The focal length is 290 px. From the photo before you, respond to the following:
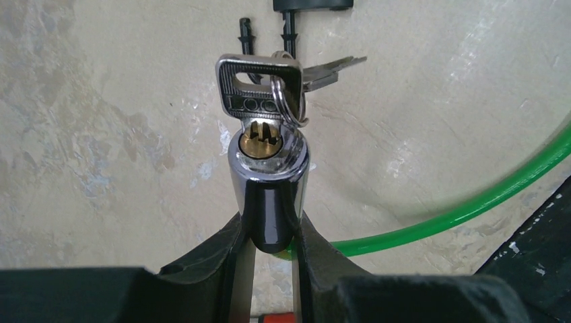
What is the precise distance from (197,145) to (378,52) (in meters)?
0.166

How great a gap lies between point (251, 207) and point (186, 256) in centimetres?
2.8

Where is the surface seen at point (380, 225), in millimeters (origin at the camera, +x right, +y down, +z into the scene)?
(80, 54, 254)

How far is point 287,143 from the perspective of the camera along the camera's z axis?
0.098 m

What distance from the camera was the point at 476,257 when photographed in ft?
0.819

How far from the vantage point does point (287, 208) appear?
0.103 m

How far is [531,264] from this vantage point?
0.786ft

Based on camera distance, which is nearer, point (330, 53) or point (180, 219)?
point (330, 53)

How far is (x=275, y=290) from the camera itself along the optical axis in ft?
0.980

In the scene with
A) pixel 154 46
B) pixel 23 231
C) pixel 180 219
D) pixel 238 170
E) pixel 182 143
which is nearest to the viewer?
pixel 238 170

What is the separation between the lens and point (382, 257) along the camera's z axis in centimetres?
26.5

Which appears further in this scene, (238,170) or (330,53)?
(330,53)

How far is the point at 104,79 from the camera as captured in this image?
0.249 m

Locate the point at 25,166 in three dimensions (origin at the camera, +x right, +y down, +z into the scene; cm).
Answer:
(-27.4, 0.3, 29.6)

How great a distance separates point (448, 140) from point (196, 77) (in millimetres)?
205

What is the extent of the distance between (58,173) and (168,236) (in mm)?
128

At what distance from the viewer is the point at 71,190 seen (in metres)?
0.297
